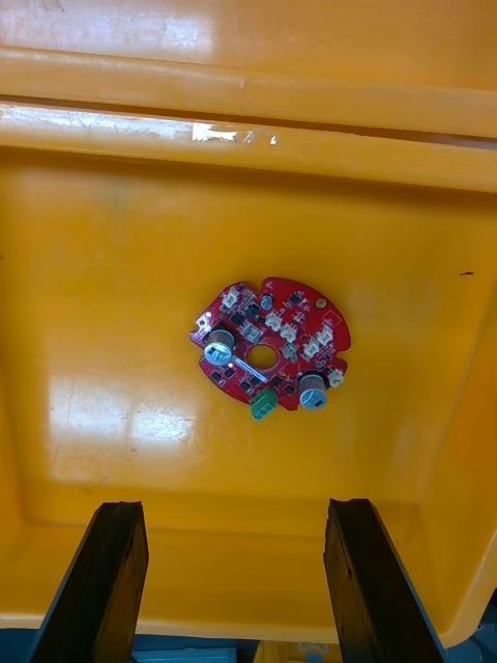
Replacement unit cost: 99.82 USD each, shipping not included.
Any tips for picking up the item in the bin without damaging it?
Grip it lightly by its bare outer edges and avoid pressing on the connectors or the tall cylindrical parts.

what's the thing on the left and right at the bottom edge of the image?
Those are two dark gripper fingers, one on each side.

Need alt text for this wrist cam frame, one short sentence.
A red circuit board lies in a yellow-orange bin, with two dark gripper fingers at the bottom of the frame.

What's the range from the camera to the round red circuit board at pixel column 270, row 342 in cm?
About 24.2cm.

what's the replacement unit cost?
The replacement unit cost is 99.82 USD.

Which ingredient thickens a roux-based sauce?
Flour, cooked in fat.

